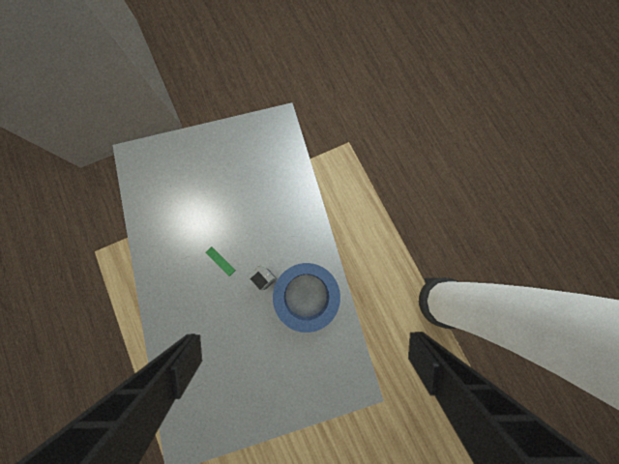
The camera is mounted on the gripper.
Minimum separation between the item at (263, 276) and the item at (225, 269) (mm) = 37 millimeters
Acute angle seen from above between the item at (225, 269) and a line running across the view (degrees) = 43 deg
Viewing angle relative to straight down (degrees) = 11 deg
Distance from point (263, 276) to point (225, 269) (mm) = 105 millimeters
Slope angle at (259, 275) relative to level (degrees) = 0 deg
